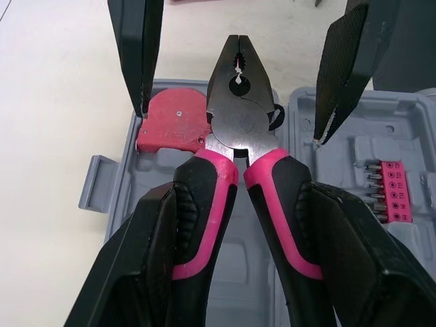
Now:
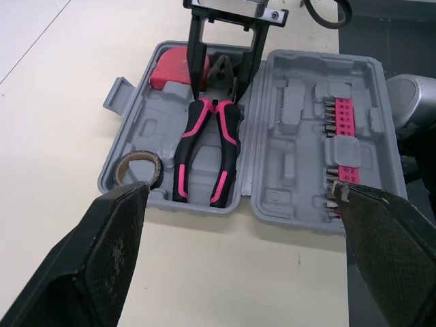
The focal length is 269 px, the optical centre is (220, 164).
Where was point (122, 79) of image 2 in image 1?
[100, 158]
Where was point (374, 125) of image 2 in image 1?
[433, 200]
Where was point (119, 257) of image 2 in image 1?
on the gripper
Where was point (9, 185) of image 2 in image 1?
out of view
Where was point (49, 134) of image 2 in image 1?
[12, 232]
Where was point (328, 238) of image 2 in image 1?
out of view
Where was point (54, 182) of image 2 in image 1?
[30, 308]
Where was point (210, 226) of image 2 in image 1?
out of view
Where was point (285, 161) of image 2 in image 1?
hidden
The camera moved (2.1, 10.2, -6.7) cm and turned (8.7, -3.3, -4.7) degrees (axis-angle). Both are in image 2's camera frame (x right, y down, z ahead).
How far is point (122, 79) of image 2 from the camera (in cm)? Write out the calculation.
Match in image 1: (100, 158)
Lens distortion: small
With the camera's turn undone = (100, 158) rotated by (-8.7, 3.3, 4.7) degrees = (117, 190)
Disparity in y = 190 - 79 = 111 px
Pixels from centre = 190 - 164 = 26 px
Depth = (focal length * move down - pixels from centre * move ahead) / disparity = (269 * 10.2 - 26 * (-6.7)) / 111 = (2743.8 - (-174.2)) / 111 = 2918 / 111 = 26.3 cm
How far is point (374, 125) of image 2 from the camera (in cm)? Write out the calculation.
Match in image 1: (433, 200)
Lens distortion: small
With the camera's turn undone = (433, 200) rotated by (-8.7, 3.3, 4.7) degrees = (463, 266)
Disparity in y = 266 - 125 = 141 px
Pixels from centre = 266 - 164 = 102 px
Depth = (focal length * move down - pixels from centre * move ahead) / disparity = (269 * 10.2 - 102 * (-6.7)) / 141 = (2743.8 - (-683.4)) / 141 = 3427.2 / 141 = 24.3 cm
